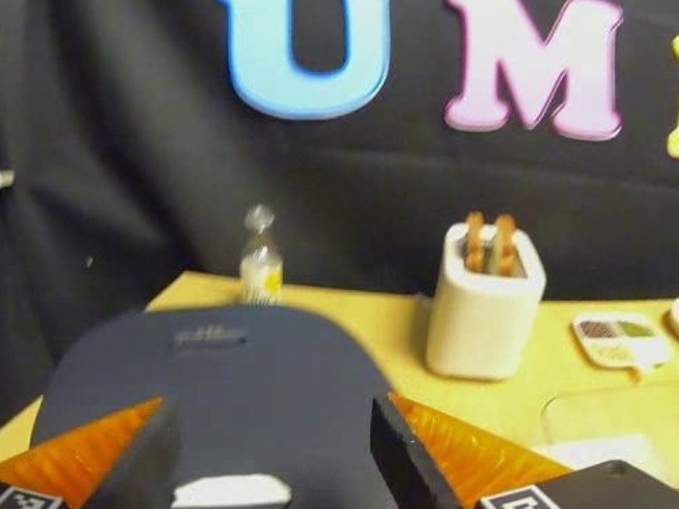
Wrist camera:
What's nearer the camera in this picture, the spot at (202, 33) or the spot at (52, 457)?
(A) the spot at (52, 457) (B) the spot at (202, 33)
A
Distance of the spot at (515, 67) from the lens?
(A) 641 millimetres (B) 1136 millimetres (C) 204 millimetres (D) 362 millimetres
A
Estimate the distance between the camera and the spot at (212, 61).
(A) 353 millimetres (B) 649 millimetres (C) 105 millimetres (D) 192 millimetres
B
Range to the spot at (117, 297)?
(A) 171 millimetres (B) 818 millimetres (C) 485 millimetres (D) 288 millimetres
B
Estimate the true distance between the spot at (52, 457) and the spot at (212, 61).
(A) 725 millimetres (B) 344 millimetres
A
